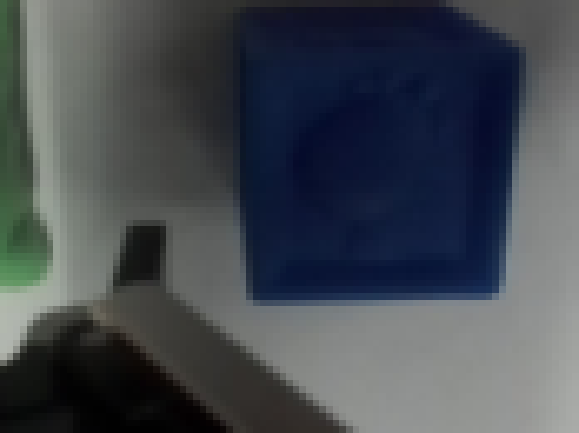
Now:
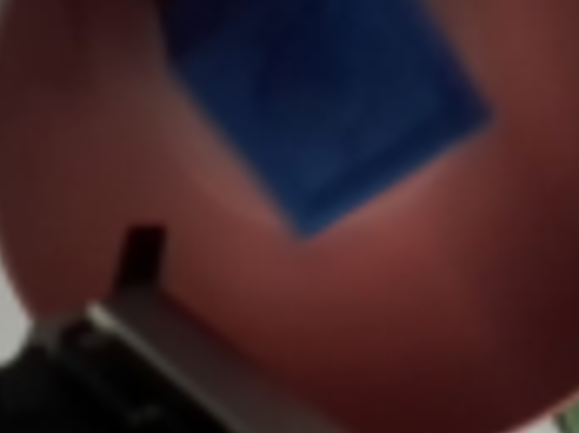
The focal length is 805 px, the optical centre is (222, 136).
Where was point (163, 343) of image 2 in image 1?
on the gripper
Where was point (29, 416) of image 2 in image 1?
on the gripper
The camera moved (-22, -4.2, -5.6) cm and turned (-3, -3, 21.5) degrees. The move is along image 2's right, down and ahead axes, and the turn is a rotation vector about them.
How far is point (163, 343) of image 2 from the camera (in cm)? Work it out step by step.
Match in image 1: it moves with the camera, so can't triangulate
Estimated depth ~ 10.1 cm
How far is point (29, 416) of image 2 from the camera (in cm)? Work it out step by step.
Match in image 1: it moves with the camera, so can't triangulate
Estimated depth ~ 10.2 cm
